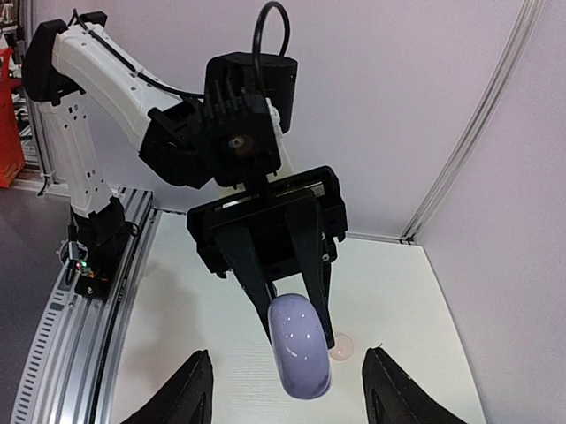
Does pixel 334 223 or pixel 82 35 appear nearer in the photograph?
pixel 334 223

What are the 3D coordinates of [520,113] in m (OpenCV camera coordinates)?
(0.509, -0.210, 0.488)

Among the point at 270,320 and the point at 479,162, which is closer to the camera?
the point at 270,320

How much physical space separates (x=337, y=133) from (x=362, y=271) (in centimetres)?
31.9

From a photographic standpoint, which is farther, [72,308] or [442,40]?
[442,40]

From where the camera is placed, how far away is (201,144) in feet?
0.416

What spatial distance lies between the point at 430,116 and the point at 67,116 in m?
0.702

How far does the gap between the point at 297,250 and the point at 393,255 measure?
654mm

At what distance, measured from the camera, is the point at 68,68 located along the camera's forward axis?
25.7cm

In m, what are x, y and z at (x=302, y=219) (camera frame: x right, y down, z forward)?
(0.010, 0.005, 0.166)

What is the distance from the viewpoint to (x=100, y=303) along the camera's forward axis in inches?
18.12

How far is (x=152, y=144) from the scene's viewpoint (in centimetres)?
26.3

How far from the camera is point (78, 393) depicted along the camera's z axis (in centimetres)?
33.1

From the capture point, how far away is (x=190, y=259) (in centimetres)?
59.4

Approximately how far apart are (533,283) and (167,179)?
2.047ft

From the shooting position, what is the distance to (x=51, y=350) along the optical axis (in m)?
0.362

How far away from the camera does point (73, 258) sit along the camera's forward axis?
0.388 meters

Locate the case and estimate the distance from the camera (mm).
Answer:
[299, 353], 104 mm
